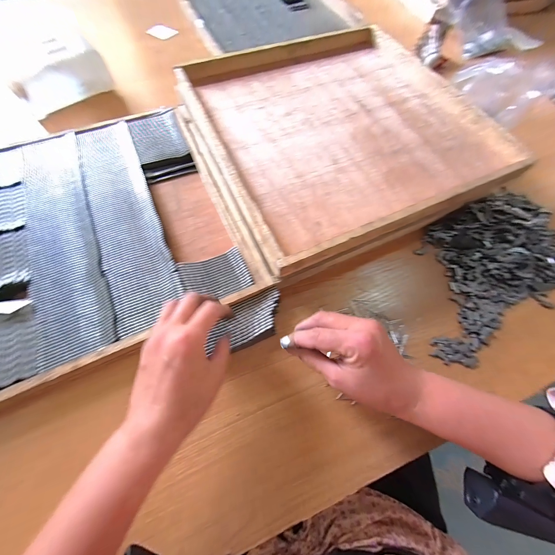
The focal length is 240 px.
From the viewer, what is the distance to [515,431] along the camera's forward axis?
19.0 cm

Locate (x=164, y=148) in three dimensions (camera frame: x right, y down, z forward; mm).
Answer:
(-189, -215, 395)

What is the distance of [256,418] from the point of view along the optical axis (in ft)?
0.871

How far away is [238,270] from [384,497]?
1.174 feet

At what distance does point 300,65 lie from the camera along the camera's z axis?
0.432 metres

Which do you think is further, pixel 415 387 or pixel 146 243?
pixel 146 243

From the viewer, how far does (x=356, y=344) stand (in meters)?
0.197

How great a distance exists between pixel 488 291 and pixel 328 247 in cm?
26.5

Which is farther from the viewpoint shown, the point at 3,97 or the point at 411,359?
the point at 3,97

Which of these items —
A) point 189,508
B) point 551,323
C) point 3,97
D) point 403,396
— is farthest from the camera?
point 3,97

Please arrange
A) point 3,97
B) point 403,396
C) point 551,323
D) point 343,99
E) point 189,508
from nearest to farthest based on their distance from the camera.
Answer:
point 403,396, point 189,508, point 551,323, point 343,99, point 3,97

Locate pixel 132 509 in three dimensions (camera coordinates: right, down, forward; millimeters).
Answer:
(-100, 160, 163)

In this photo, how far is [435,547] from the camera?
286 mm

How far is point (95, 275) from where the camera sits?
29.9 centimetres

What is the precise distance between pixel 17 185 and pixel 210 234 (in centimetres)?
29.7

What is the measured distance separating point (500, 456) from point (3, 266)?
21.89 inches

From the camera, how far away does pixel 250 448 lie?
0.827 ft

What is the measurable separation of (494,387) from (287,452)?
262 millimetres

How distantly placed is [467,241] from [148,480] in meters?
0.460

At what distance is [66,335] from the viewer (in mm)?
270

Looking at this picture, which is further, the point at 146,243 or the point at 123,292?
the point at 146,243

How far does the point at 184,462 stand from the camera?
247mm

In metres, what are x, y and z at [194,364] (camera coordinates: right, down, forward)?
(-0.066, 0.069, 0.188)
